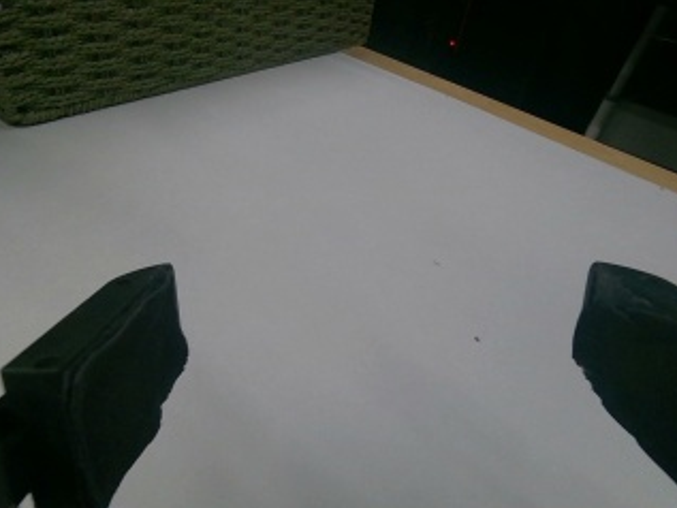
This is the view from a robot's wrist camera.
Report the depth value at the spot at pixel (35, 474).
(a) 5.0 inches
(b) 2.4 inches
b
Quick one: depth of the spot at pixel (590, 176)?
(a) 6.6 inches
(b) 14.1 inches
b
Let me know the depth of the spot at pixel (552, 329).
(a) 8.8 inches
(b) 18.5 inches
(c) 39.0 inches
a
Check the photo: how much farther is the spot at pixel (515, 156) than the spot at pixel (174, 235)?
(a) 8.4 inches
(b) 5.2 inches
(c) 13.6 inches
b
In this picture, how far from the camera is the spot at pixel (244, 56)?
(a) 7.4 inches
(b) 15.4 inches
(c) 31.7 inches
b
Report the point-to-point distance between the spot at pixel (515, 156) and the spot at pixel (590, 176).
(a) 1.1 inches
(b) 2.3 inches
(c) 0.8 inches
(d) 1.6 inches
b
